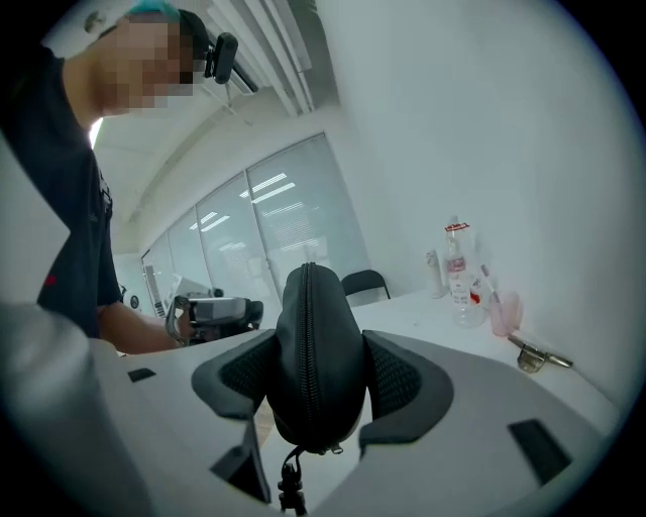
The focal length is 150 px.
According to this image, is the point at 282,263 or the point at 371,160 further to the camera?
the point at 282,263

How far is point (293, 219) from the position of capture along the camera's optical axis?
167.3cm

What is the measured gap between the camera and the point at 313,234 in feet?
5.37

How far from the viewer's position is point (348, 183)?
1.45m

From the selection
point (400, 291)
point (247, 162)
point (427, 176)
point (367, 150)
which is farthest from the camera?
point (247, 162)

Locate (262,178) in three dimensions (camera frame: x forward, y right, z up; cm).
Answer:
(171.4, -70.8, 98.4)

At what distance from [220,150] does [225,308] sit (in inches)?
108.55

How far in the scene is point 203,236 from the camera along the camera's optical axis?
80.25 inches

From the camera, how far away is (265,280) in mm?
1829

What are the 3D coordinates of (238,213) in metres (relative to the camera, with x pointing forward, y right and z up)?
(1.838, -1.069, 0.577)

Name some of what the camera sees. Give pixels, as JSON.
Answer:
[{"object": "pull cord", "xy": [292, 479]}, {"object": "case", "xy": [314, 342]}]

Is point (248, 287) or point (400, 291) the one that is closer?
point (400, 291)

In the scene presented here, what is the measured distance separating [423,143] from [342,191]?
1062 mm

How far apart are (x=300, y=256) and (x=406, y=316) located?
132.2 centimetres

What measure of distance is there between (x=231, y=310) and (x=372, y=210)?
1.51m

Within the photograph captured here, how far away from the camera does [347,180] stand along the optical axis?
1449 millimetres

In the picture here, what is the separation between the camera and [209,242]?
2.01m

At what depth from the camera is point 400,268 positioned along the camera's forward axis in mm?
1404
